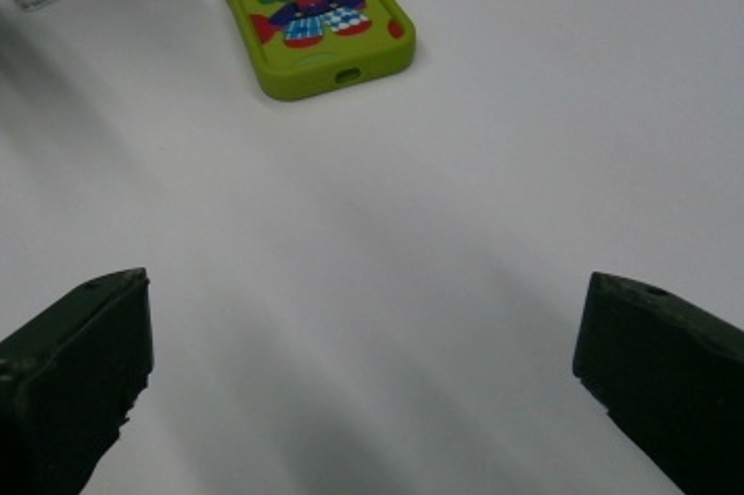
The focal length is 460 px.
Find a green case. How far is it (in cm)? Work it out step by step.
Pixel: (324, 44)
Edges: (249, 50), (412, 50)
Size in pixels = 412 - 249 = 163 px
Real size ≈ 7.3 cm
Depth = focal length * real size / size in pixels = 460 * 7.3 / 163 = 20.6 cm
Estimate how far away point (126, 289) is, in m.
0.08
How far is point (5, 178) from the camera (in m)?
0.20
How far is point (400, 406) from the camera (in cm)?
13.1
